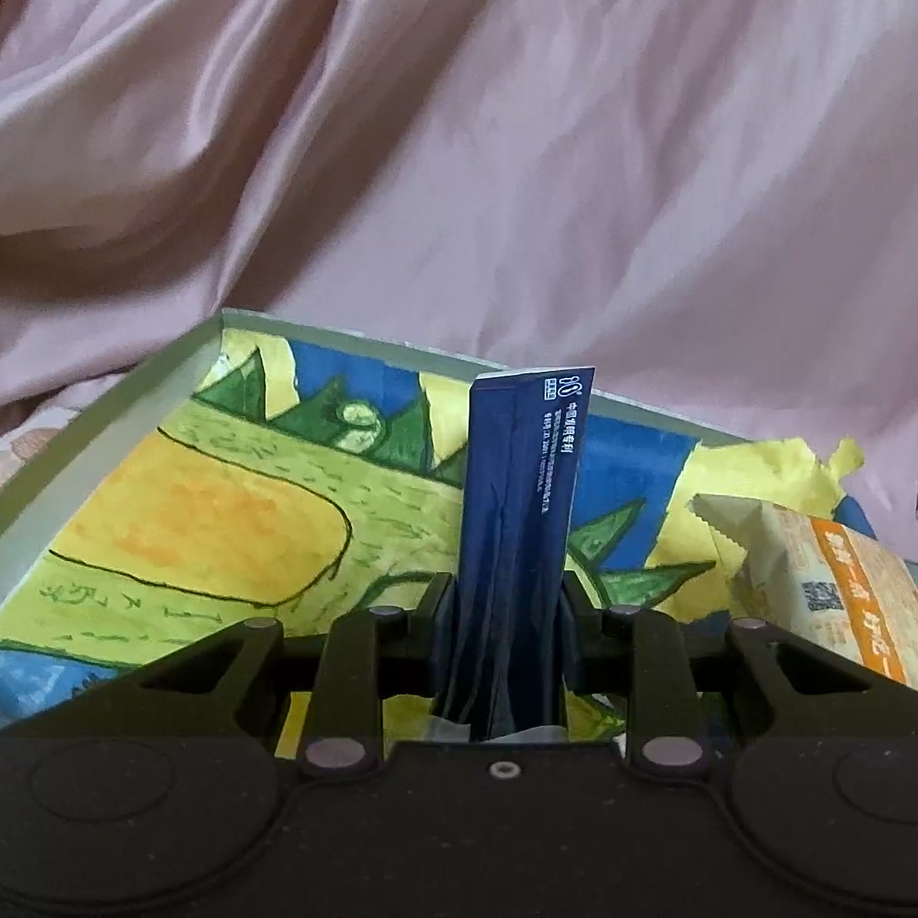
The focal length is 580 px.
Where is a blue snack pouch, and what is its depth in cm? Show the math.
Position in the image: (526, 416)
Opposite edges: (459, 547), (564, 557)
Size in pixels = √((564 − 459)² + (557 − 547)²) = 105 px
True size ≈ 2.1 cm
Distance from the camera = focal length × true size ÷ size in pixels = 580 × 2.1 ÷ 105 = 11.6 cm
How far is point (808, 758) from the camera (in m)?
0.05
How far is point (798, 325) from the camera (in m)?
0.37
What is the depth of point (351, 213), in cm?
35.8
